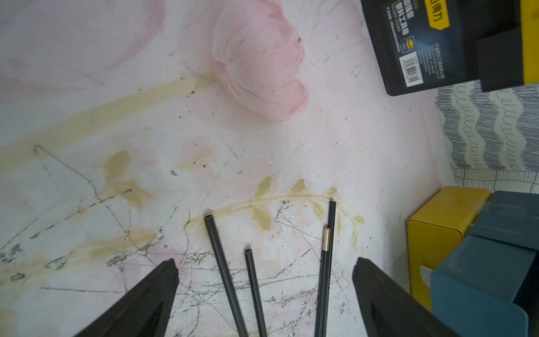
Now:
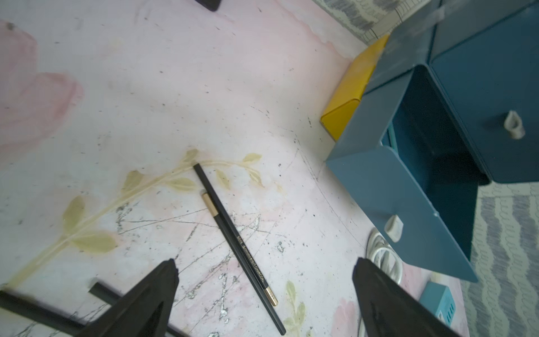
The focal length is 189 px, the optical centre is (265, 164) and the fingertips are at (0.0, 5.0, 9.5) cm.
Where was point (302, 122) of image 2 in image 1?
[396, 213]
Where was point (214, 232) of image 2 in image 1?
[316, 262]
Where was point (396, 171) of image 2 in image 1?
[517, 335]
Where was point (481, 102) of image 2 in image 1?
out of view
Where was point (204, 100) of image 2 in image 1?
[356, 155]
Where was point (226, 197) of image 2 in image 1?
[334, 240]
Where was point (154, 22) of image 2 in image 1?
[358, 81]
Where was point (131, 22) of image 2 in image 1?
[348, 73]
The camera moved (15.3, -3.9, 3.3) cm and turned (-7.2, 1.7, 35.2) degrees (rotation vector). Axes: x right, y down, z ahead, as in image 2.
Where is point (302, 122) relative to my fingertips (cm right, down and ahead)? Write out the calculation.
Match in image 1: (396, 213)
Lens distortion: small
Corrected for the turn = (396, 213) rotated by (7.2, -1.7, -35.2) degrees = (386, 109)
Parallax in x = 386 − 302 = 84 px
Pixels from centre = 386 − 265 = 121 px
Depth = (focal length × move right − pixels from centre × move ahead) ÷ parallax = (189 × 15.3 − 121 × 3.3) ÷ 84 = (2891.7 − 399.3) ÷ 84 = 2492.4 ÷ 84 = 29.7 cm
Right of the camera ≈ 5.8 cm
Down from the camera ≈ -6.1 cm
From the fingertips = (right, down, depth) − fingertips = (5.8, -6.1, 29.7) − (0.0, 5.0, 9.5) = (5.8, -11.1, 20.2) cm
Would closing now pinch that exact spot? no
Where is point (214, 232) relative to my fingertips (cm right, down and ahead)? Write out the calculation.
Match in image 1: (316, 262)
Lens distortion: small
Corrected for the turn = (316, 262) rotated by (7.2, -1.7, -35.2) degrees = (346, 192)
Parallax in x = 346 − 214 = 132 px
Pixels from centre = 346 − 265 = 81 px
Depth = (focal length × move right − pixels from centre × move ahead) ÷ parallax = (189 × 15.3 − 81 × 3.3) ÷ 132 = (2891.7 − 267.3) ÷ 132 = 2624.4 ÷ 132 = 19.9 cm
Right of the camera ≈ -5.4 cm
Down from the camera ≈ 6.7 cm
From the fingertips = (right, down, depth) − fingertips = (-5.4, 6.7, 19.9) − (0.0, 5.0, 9.5) = (-5.4, 1.7, 10.4) cm
Would closing now pinch that exact spot? no
